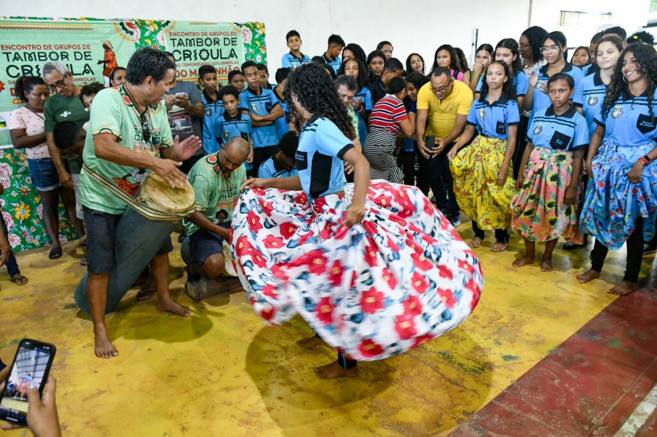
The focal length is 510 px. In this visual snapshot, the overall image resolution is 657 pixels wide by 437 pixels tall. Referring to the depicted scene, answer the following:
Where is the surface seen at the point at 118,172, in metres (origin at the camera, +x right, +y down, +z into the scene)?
(-1.25, -0.27, 3.02)

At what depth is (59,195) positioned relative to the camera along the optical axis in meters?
5.05

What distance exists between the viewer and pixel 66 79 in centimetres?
449

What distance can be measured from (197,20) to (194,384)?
16.3ft

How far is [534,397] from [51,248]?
445 centimetres

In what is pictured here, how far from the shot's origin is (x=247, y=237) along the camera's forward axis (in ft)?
8.54

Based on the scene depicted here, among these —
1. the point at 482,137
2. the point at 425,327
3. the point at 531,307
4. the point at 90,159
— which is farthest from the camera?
the point at 482,137

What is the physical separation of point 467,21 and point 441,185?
20.7ft

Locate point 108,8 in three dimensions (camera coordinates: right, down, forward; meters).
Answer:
(-2.45, -2.34, 5.64)

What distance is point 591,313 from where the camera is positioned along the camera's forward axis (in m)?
3.44

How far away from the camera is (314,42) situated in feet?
24.9

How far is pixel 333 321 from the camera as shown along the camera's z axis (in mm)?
2287

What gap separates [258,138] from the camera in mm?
5363

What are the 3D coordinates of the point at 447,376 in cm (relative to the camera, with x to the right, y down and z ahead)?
(66, 88, 281)

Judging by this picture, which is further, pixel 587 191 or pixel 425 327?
pixel 587 191

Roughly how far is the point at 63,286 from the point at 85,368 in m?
1.40

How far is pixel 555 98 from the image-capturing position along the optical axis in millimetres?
3832

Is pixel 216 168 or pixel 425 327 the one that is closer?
pixel 425 327

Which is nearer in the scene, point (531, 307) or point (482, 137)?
point (531, 307)

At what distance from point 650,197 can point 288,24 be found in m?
5.36

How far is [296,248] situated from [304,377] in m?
0.79

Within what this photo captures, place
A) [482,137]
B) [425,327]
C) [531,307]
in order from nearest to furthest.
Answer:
[425,327] → [531,307] → [482,137]

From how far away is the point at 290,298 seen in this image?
2.33 m
